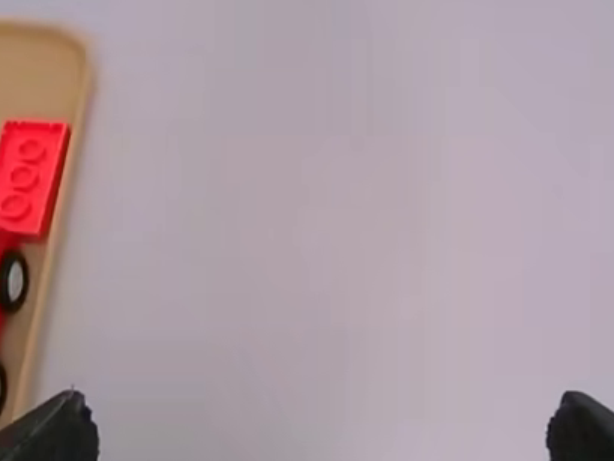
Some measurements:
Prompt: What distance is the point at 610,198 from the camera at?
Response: 318 millimeters.

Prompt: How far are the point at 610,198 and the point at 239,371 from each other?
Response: 219 millimeters.

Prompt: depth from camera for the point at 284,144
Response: 320 millimeters.

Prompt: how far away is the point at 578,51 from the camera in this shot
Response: 367 millimeters.

